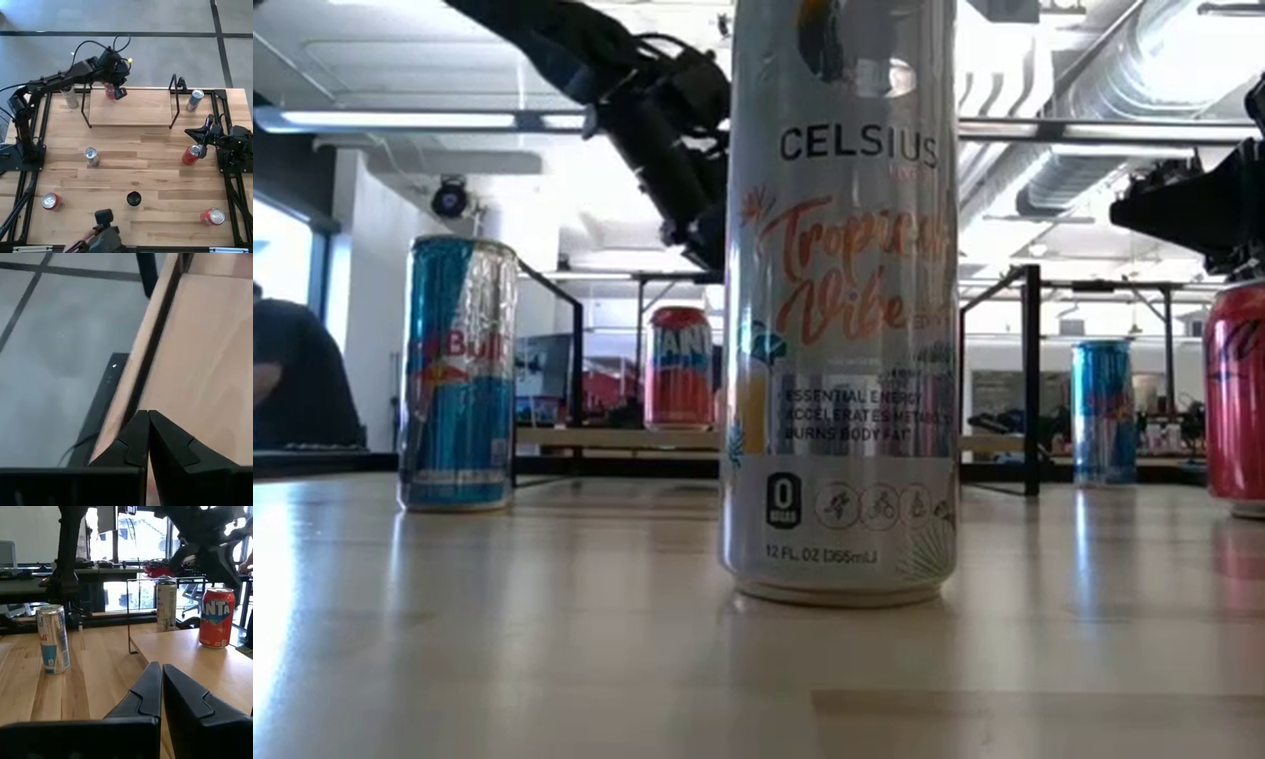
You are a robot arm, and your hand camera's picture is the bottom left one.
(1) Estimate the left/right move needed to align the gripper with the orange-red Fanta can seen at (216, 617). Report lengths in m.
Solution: 0.134 meters to the right.
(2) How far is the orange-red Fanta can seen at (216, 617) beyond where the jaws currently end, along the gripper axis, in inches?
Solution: 13.9 inches.
